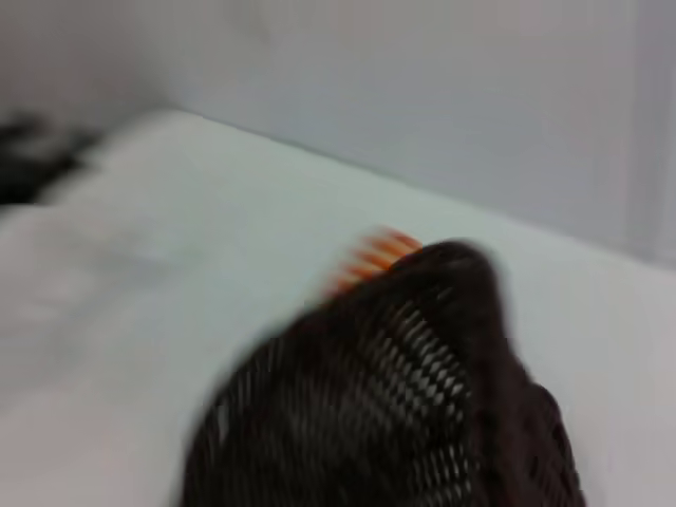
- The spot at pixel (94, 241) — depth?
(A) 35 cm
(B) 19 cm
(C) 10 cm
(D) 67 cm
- D
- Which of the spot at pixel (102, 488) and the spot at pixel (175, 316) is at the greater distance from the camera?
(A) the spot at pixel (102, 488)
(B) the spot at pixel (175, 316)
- B
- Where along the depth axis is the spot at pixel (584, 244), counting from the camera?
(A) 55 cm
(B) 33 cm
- A
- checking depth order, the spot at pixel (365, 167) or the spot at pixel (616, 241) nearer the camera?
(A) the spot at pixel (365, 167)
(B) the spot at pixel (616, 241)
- B
